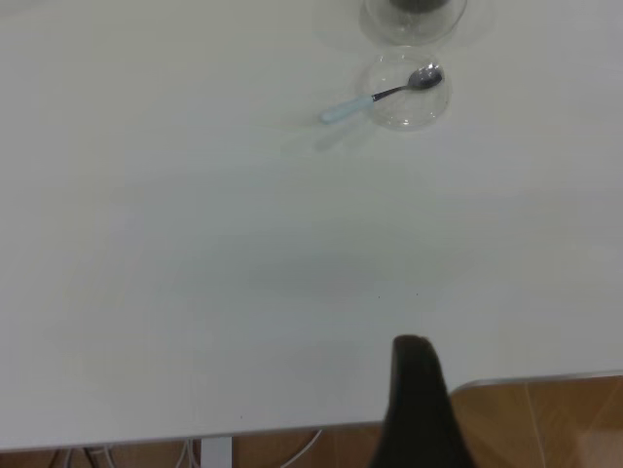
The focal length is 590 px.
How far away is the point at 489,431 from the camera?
46.78 inches

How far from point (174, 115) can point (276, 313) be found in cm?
22.4

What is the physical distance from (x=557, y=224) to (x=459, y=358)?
0.494 feet

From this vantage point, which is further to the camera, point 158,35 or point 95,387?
point 158,35

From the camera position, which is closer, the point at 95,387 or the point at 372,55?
the point at 95,387

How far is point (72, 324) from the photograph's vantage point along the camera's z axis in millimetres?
486

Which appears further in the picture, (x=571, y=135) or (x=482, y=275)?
(x=571, y=135)

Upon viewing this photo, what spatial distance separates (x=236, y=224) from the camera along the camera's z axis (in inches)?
20.57

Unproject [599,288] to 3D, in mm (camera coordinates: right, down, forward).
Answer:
(230, 38, 493)

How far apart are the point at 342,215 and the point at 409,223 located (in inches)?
2.33

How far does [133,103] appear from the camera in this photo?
579mm

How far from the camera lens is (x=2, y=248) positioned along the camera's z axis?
515 mm

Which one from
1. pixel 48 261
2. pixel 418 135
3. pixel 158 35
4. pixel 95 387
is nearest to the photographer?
pixel 95 387

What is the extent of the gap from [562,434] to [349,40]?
93.7cm

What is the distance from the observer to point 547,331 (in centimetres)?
47.8

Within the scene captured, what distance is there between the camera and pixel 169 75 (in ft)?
1.948

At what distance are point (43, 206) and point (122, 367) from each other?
16.9cm

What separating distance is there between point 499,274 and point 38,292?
383mm

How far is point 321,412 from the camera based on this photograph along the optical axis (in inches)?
17.87

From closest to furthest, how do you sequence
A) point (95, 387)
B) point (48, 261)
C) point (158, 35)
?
point (95, 387)
point (48, 261)
point (158, 35)

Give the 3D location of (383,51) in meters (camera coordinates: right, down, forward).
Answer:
(0.065, -0.192, 0.605)

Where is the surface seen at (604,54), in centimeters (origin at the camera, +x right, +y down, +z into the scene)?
(28.4, -18.6, 59.9)

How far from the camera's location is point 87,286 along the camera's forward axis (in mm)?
500
